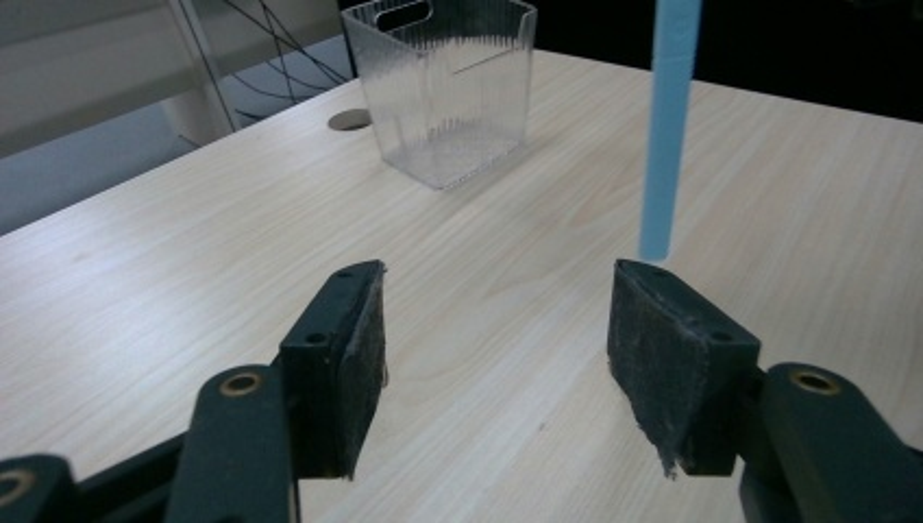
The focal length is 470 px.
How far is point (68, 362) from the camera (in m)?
0.259
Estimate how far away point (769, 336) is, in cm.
24.4
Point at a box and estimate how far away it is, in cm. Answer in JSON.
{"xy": [445, 90], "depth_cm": 30.7}
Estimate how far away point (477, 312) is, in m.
0.269
